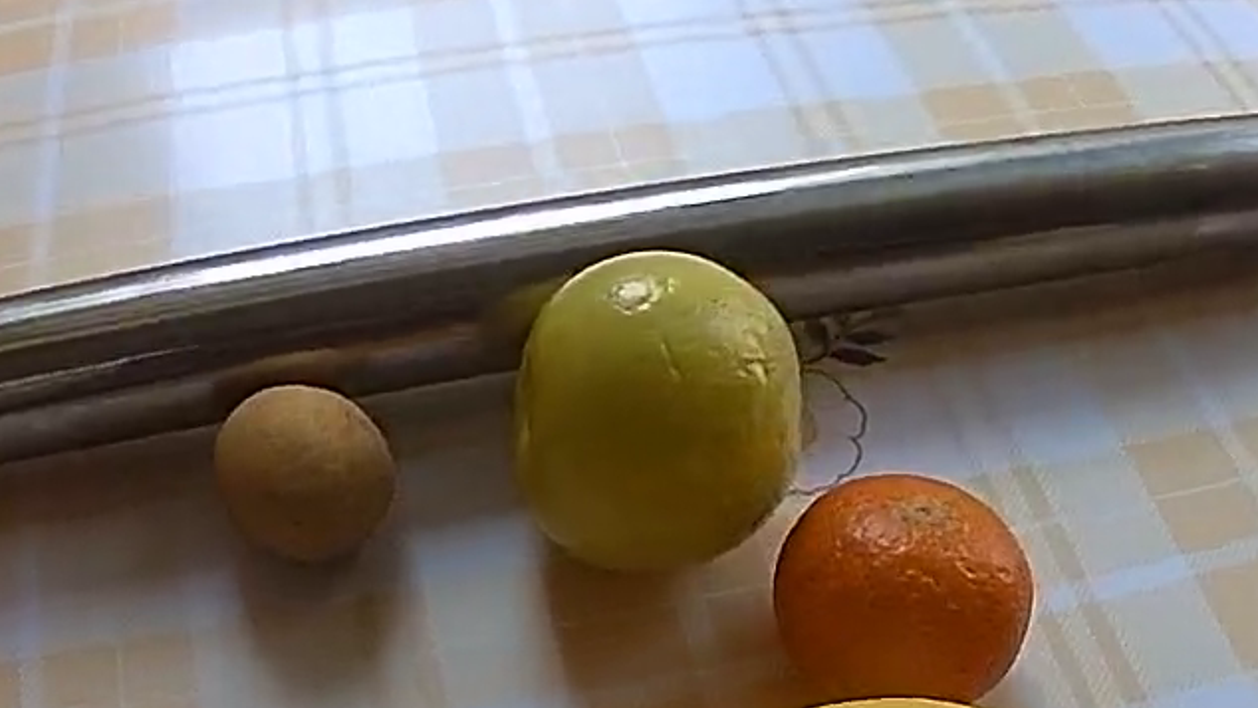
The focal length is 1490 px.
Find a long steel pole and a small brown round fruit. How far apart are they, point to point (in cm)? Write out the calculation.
Long steel pole: at (116, 357), depth ≈ 21.9 cm
Small brown round fruit: at (304, 465), depth ≈ 21.5 cm
Difference in the image plane ≈ 3.9 cm
Depth difference = 21.9 − 21.5 = 0.4 cm
Total distance = √(difference in the image plane² + depth difference²) = √(3.9² + 0.4²) = 3.9 cm
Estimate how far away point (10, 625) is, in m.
0.210
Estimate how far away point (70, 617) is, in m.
0.213
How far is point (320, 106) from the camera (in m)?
0.298
